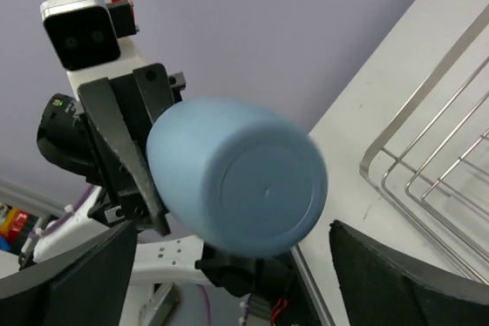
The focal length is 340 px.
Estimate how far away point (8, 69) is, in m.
0.597
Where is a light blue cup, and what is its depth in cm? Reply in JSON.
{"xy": [240, 174], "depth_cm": 10.6}
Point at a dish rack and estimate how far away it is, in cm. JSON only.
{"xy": [435, 163], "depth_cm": 41.1}
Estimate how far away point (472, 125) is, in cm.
39.1
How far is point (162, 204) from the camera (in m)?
0.169
